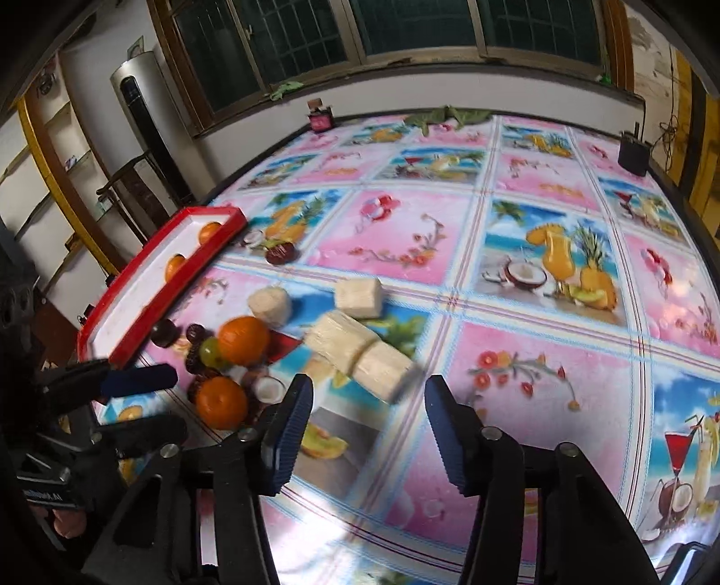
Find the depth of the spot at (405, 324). The spot at (405, 324) sits about 17.8 cm away.
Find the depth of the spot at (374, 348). The spot at (374, 348) sits about 14.4 cm away.
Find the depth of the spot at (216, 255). The spot at (216, 255) sits about 30.0 cm away.
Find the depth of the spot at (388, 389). The spot at (388, 389) sits about 13.3 cm away.
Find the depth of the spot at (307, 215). The spot at (307, 215) sits about 29.8 cm away.
